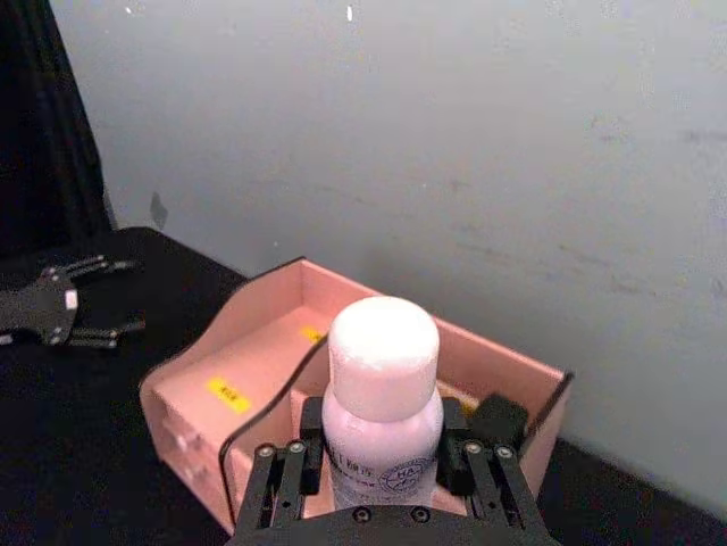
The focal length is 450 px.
Please compute the straight-line distance between the spot at (373, 425) and the bottle at pixel (383, 398). No need to be exact. Reply in plain English.
=> About 12 mm.
Estimate the distance between the camera and the spot at (32, 117). No need to be exact. Reply in plain English.
=> I'd estimate 830 mm.
Which of the bottle at pixel (383, 398) and the spot at (433, 132) is at the greater distance from the camera? Reply in plain English.
=> The spot at (433, 132), I'd say.
Give an estimate of the distance between the spot at (354, 271) and the spot at (627, 57). No need to be exact. Reply in plain English.
=> That's roughly 347 mm.
What's the camera depth reading for the spot at (423, 332)? No need to be exact. Reply in plain English.
=> Somewhere near 127 mm.
